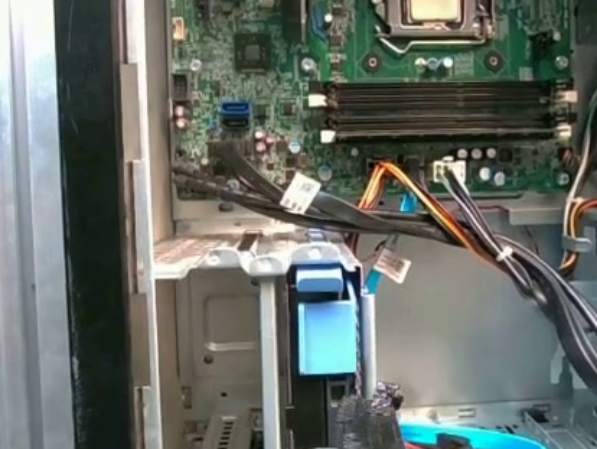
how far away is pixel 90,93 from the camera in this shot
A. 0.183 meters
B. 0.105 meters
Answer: A
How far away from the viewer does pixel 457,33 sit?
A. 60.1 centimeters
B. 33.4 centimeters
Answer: B
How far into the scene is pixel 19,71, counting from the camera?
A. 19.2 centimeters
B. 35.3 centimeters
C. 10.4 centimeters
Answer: B
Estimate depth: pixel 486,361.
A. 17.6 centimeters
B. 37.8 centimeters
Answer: B
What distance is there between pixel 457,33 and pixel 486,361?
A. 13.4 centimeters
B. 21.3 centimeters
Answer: B
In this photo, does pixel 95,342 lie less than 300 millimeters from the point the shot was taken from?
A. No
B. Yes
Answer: B
